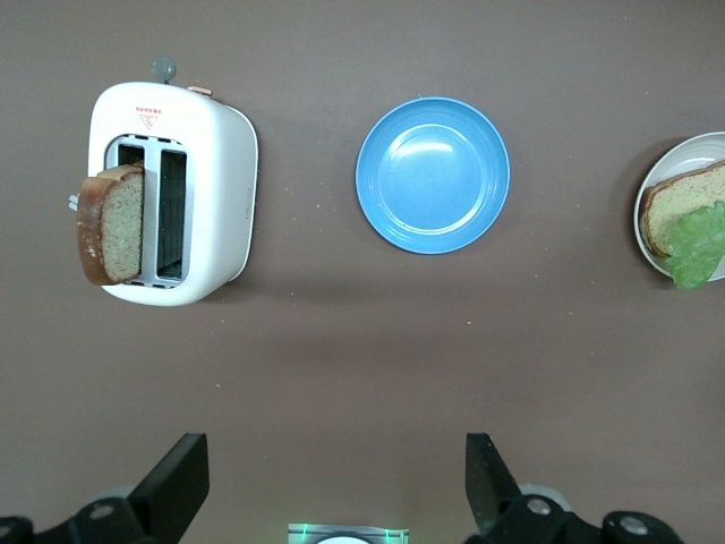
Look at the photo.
If someone said the camera shows the toaster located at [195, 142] on the gripper's right, would you disagree or agree?
=> Disagree
Which direction, left or right, would a camera pan that heads toward the toaster?
=> Left
